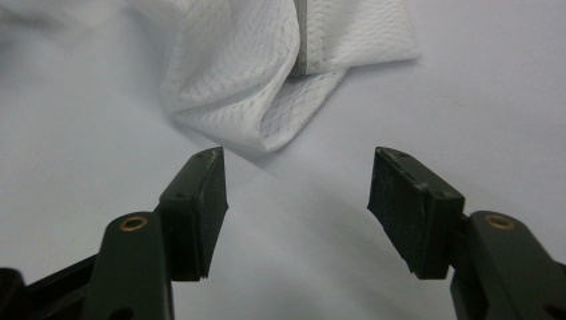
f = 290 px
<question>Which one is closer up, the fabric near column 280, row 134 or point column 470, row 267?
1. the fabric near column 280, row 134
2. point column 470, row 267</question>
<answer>2</answer>
